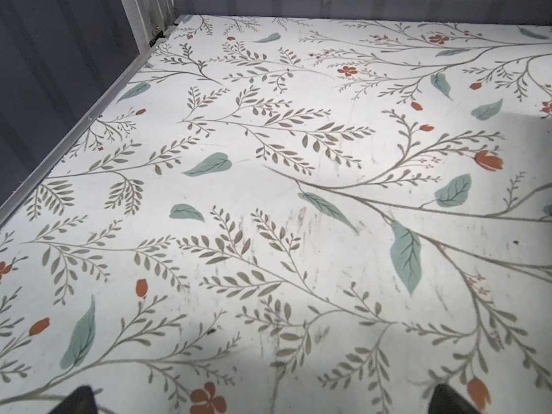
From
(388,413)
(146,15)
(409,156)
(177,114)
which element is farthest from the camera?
(146,15)

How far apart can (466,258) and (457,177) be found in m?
0.05

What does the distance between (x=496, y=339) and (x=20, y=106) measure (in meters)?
0.37

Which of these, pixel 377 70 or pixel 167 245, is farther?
pixel 377 70

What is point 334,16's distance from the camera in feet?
1.27

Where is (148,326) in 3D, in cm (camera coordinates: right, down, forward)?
(-6.1, 5.3, 15.5)

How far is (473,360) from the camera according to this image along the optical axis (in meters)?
0.14

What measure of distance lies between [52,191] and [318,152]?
0.578 ft

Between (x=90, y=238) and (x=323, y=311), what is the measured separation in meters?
0.14

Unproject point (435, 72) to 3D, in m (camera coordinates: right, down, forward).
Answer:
(0.126, -0.099, 0.273)

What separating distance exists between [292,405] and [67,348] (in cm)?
10.6

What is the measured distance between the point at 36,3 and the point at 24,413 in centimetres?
30.6

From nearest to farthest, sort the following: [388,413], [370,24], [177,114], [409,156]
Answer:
[388,413] < [409,156] < [177,114] < [370,24]

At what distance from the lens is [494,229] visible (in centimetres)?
18.0

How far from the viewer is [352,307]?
0.16m

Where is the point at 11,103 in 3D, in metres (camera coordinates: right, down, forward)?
(-0.224, -0.082, 0.274)

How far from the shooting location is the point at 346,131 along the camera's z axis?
0.770ft

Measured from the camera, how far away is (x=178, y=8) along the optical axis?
42.4cm

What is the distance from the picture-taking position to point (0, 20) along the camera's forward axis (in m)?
0.26

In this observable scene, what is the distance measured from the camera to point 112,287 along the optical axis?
0.17 metres

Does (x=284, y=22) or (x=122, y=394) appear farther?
(x=284, y=22)

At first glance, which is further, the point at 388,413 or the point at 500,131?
the point at 500,131

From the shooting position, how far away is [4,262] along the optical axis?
18.1cm
